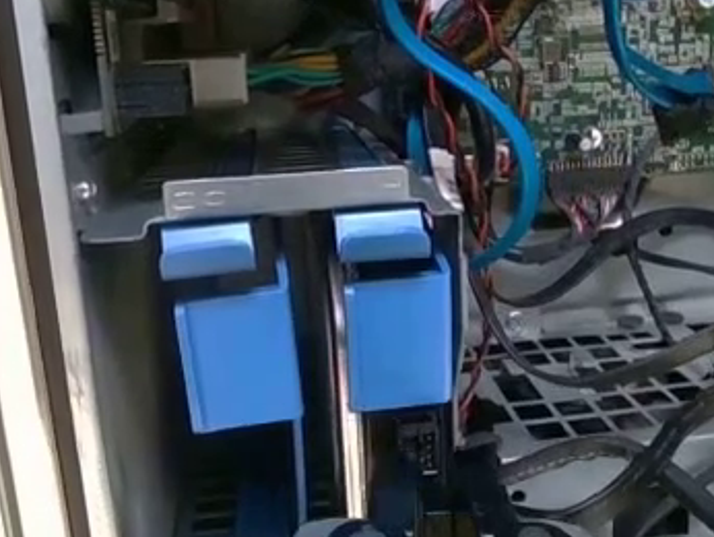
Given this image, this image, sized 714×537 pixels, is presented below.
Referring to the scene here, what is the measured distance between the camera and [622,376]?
0.275 metres

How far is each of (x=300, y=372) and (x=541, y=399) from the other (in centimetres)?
12.8

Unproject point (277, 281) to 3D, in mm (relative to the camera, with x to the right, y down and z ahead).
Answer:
(-15, 2, 154)

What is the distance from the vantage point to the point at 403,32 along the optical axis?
18.2 centimetres

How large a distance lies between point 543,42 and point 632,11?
0.113 ft

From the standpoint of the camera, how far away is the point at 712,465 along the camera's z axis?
0.796 feet

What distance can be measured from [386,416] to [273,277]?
0.123 feet

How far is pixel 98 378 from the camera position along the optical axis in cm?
14.3

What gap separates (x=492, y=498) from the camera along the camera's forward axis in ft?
0.417

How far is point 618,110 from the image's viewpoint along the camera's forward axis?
0.293 meters

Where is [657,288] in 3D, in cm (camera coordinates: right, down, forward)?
(12.0, 0.8, 32.6)

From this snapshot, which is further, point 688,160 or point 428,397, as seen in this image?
point 688,160

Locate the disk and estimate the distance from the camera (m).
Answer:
(428, 449), 0.169 m

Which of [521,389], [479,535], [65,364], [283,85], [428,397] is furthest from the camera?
[521,389]

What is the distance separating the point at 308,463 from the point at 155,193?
80 mm

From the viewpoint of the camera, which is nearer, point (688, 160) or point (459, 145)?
point (459, 145)

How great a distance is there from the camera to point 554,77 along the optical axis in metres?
0.284

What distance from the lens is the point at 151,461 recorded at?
0.206 m
